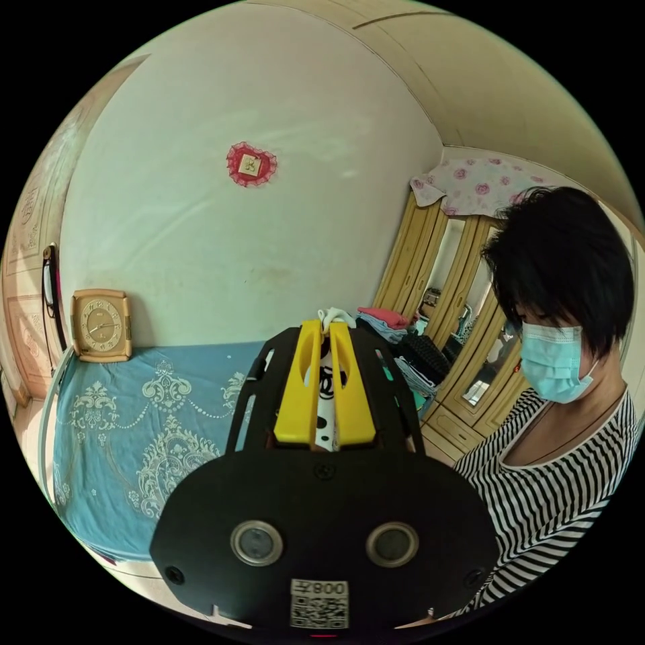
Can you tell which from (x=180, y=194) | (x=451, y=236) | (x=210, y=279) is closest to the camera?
(x=180, y=194)

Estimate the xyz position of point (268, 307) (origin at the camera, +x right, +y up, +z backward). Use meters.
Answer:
(-0.504, 0.184, -1.650)

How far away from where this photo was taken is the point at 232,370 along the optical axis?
1264 millimetres

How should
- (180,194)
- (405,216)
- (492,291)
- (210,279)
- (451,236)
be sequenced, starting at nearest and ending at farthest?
(180,194), (210,279), (492,291), (451,236), (405,216)

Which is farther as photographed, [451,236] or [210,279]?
[451,236]

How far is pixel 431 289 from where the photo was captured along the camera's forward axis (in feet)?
6.63

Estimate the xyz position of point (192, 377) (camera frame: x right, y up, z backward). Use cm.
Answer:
(-88.0, -32.9, -105.6)

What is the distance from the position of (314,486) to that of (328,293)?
6.672 feet

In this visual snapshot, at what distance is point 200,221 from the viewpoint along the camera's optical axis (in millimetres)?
984

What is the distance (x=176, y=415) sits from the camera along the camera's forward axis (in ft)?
2.55

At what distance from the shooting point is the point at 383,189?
1.77m

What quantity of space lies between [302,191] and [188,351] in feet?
5.12

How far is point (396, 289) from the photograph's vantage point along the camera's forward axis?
2.30 metres

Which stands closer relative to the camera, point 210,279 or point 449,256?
point 210,279

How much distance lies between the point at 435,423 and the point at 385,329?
143.9cm

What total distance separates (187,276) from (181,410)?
0.89 m

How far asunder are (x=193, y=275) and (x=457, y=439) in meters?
3.14

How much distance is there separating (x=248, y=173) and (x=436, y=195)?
6.792 feet

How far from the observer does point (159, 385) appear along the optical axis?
87.0 centimetres

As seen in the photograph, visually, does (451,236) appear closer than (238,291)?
No

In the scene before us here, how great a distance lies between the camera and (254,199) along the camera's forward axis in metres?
1.13

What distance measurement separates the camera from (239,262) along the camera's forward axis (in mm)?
1301

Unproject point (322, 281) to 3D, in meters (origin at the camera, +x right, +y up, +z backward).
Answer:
(-0.017, 0.471, -1.903)
